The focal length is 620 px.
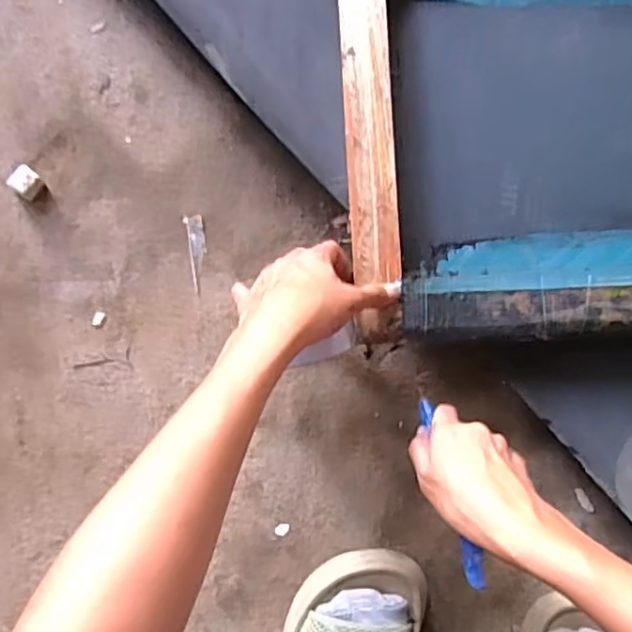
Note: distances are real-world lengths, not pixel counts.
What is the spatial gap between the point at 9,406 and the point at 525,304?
0.421 meters

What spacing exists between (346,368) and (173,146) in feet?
0.794

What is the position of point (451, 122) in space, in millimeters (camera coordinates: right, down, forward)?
(111, -153, 504)

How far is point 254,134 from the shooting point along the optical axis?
1.870ft

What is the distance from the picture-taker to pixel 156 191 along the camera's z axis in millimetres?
564

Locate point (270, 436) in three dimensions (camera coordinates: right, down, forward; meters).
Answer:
(-0.036, 0.103, 0.528)

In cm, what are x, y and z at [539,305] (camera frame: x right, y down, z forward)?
(16.7, -0.7, 44.6)

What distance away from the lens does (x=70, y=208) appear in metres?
0.566

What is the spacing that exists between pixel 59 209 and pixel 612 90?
47.0cm

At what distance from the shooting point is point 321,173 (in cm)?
51.6

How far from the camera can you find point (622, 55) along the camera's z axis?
50.3 centimetres

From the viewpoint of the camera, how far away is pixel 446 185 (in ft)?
1.647

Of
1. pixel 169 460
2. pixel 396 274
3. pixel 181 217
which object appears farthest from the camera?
pixel 181 217

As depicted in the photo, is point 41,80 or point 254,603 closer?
point 254,603

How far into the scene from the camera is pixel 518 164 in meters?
0.497

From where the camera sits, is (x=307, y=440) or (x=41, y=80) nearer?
(x=307, y=440)

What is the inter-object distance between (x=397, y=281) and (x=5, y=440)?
0.345m

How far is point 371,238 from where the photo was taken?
464 mm

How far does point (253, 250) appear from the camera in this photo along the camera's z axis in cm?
55.8

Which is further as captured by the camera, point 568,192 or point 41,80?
point 41,80

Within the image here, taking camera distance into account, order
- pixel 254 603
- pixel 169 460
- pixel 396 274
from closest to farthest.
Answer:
pixel 169 460 < pixel 396 274 < pixel 254 603

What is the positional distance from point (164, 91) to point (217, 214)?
0.114 meters

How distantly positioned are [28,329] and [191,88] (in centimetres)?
24.5
